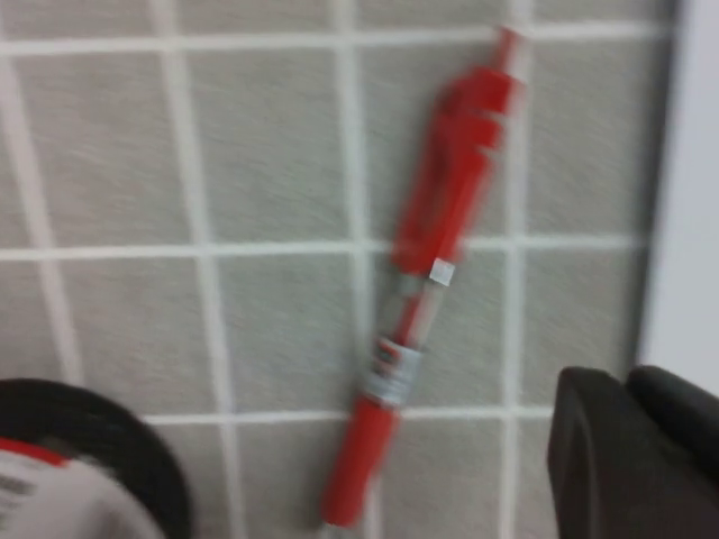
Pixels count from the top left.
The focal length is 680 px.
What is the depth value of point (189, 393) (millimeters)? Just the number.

187

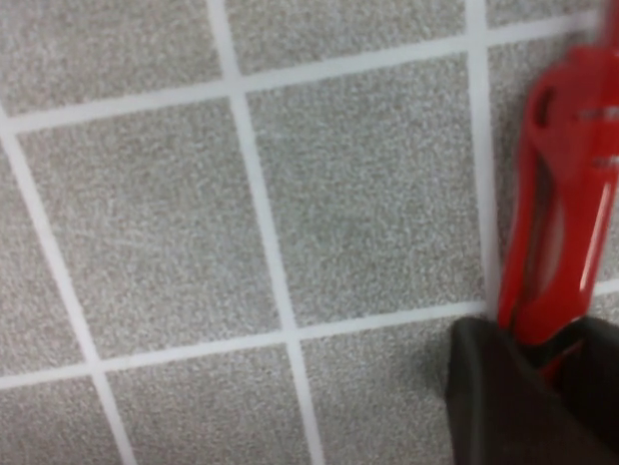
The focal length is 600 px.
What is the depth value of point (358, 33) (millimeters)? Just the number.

94

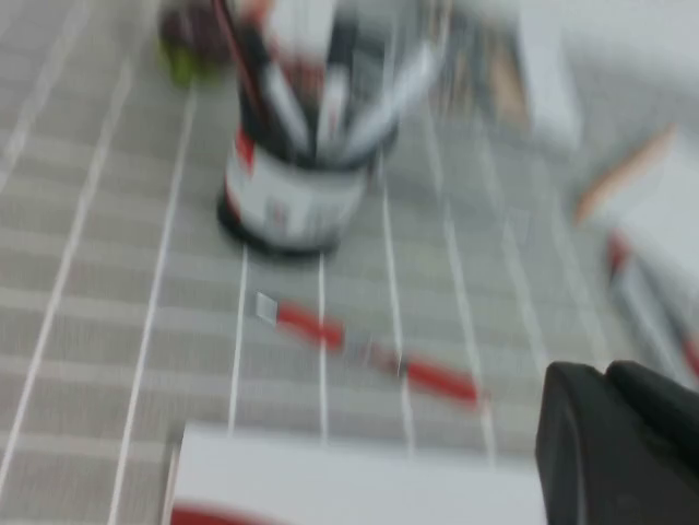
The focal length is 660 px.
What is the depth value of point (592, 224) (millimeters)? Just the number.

536

